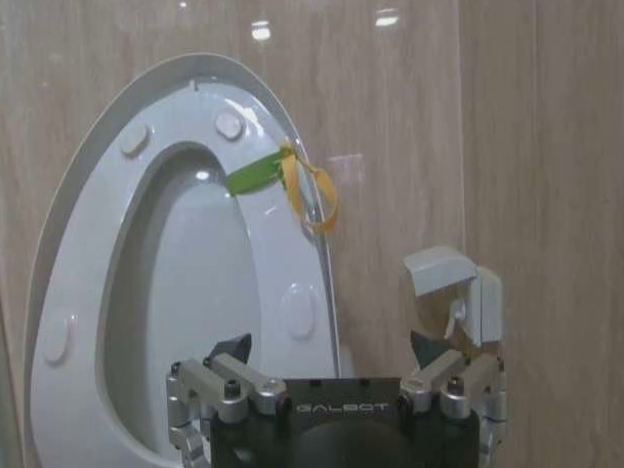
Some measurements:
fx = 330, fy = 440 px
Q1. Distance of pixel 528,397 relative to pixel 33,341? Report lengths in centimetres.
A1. Roughly 69.7 centimeters

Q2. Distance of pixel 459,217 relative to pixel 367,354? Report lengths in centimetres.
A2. Roughly 27.7 centimeters

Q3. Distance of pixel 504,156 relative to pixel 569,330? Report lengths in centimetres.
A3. Roughly 23.1 centimeters

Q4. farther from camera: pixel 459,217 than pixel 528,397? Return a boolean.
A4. True

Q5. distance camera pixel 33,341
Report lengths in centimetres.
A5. Roughly 39.9 centimeters

